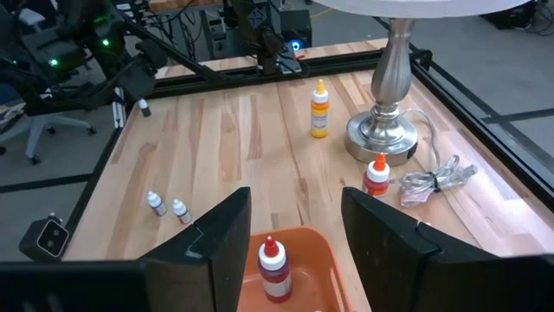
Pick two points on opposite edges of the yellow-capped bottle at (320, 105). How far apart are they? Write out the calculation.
Real size ≈ 11.2 cm
Edge pixels: (319, 137), (321, 80)
Size in pixels = √((321 - 319)² + (137 - 80)²) = 57 px
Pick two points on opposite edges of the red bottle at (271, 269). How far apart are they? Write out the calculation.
Real size ≈ 3.1 cm
Edge pixels: (261, 272), (289, 266)
Size in pixels = √((289 - 261)² + (272 - 266)²) = 29 px
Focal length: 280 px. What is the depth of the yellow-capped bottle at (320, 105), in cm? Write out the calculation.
Distance = focal length × real size / size in pixels = 280 × 11.2 / 57 = 55.0 cm
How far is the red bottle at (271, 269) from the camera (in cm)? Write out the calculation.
Distance = focal length × real size / size in pixels = 280 × 3.1 / 29 = 29.9 cm
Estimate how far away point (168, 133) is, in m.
0.621
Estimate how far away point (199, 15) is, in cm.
225.1
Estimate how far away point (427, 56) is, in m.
0.728
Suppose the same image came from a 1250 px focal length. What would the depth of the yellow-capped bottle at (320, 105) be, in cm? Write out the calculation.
Distance = focal length × real size / size in pixels = 1250 × 11.2 / 57 = 245.6 cm
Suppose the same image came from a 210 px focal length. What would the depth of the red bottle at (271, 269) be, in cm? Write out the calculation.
Distance = focal length × real size / size in pixels = 210 × 3.1 / 29 = 22.4 cm
